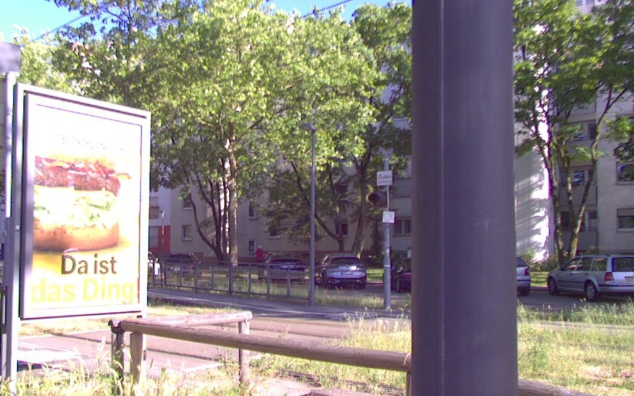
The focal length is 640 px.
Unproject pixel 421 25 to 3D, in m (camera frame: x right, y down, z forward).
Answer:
(0.33, -0.55, 2.20)

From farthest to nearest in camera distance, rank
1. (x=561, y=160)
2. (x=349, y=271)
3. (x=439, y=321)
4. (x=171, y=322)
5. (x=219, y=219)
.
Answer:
1. (x=219, y=219)
2. (x=561, y=160)
3. (x=349, y=271)
4. (x=439, y=321)
5. (x=171, y=322)

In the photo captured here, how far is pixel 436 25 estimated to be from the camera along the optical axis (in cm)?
213

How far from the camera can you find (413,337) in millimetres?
10175

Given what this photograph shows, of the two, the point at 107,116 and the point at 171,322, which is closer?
the point at 171,322

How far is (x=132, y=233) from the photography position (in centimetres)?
597

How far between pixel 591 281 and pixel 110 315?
18.9 meters

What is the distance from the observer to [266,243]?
52962 millimetres

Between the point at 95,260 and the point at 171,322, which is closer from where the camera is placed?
the point at 171,322

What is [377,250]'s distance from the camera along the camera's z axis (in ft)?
151

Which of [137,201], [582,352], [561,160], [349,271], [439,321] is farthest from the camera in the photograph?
[561,160]

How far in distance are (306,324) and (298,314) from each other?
5.53ft

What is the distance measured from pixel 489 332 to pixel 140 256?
7019 mm

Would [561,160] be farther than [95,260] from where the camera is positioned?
Yes

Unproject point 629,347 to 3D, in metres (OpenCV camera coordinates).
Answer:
(4.38, 2.09, 9.61)

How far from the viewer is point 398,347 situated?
28.9ft

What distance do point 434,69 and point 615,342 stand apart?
9356 mm

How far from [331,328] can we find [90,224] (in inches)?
281

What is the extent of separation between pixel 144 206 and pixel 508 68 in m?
4.65

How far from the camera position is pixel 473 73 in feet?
6.70

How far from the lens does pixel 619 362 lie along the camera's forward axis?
822cm

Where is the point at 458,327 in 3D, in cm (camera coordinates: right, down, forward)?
(244, 221, 1146)

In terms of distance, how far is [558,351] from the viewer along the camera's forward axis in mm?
8696
